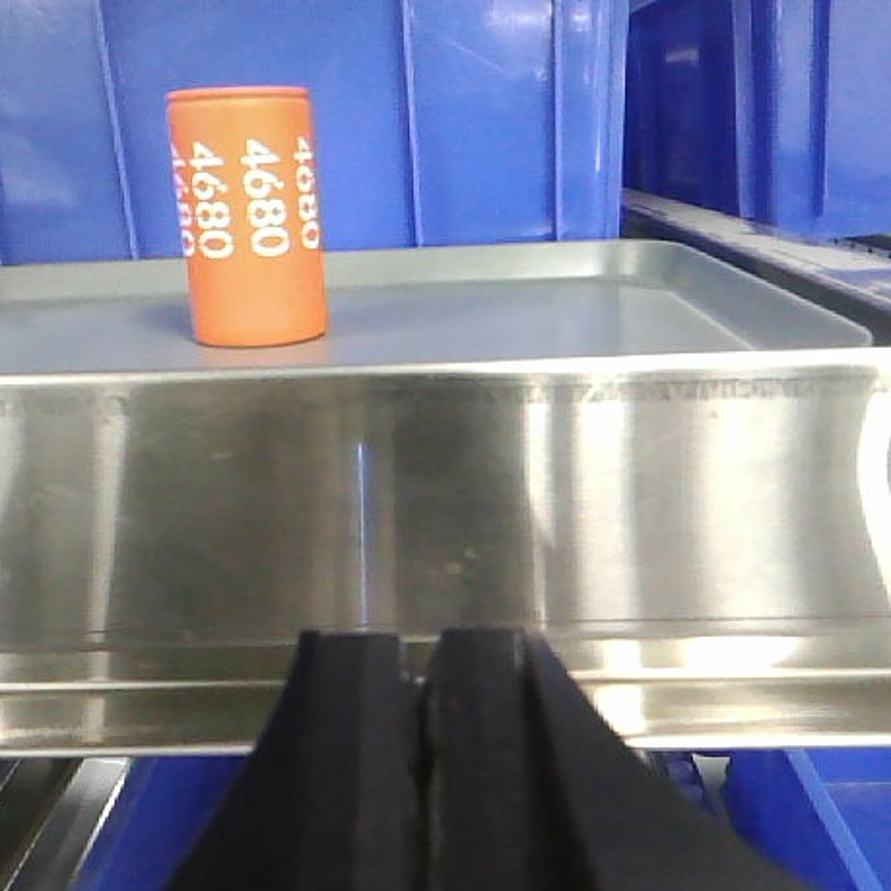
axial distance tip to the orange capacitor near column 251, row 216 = 20.9 cm
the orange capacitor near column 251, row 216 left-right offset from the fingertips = left by 4.8 cm
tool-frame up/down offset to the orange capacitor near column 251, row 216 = up by 2.6 cm
